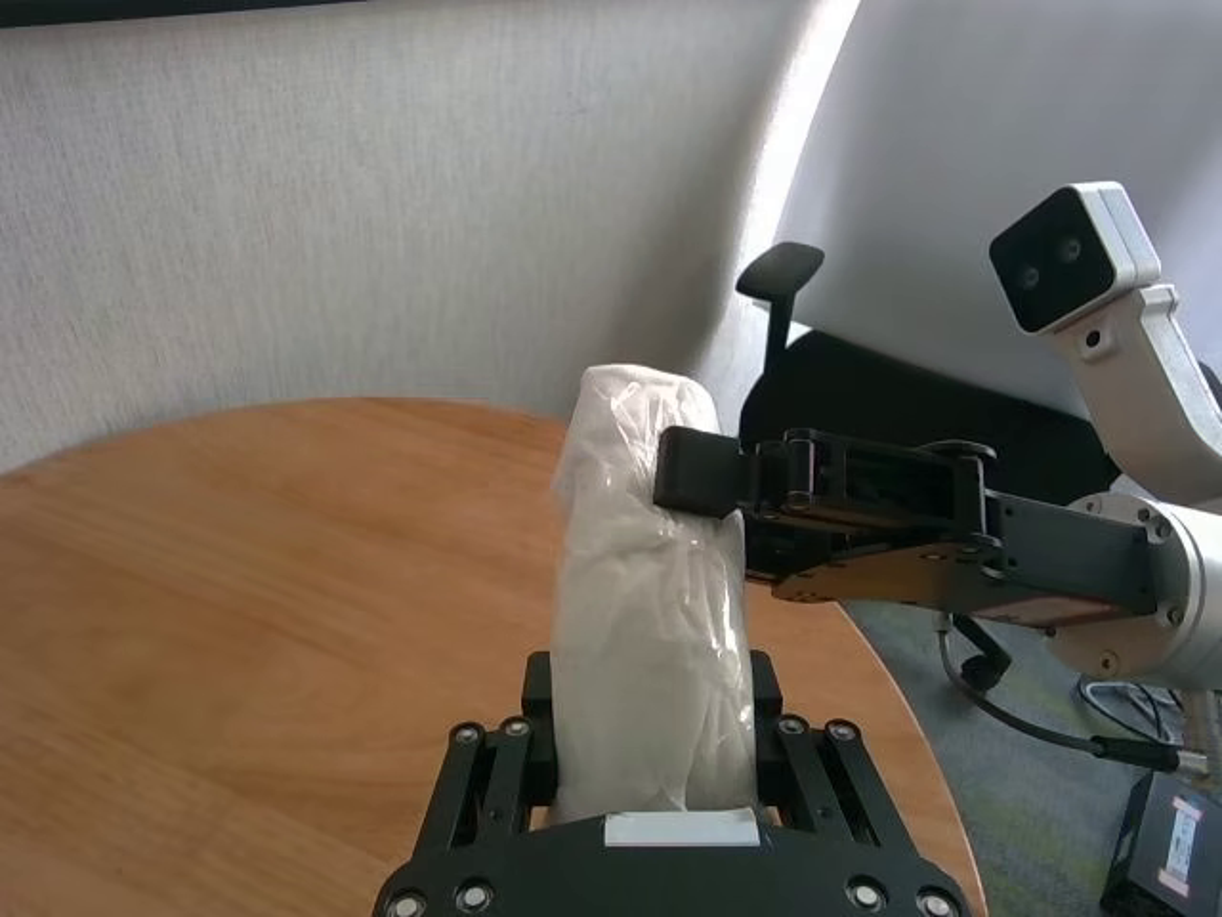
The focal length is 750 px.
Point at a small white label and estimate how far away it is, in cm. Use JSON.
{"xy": [631, 830], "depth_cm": 10.6}
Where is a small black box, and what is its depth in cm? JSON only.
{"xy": [1165, 874], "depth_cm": 107.0}
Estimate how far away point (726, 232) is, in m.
1.214
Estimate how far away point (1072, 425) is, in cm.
118.6
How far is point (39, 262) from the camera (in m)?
0.424
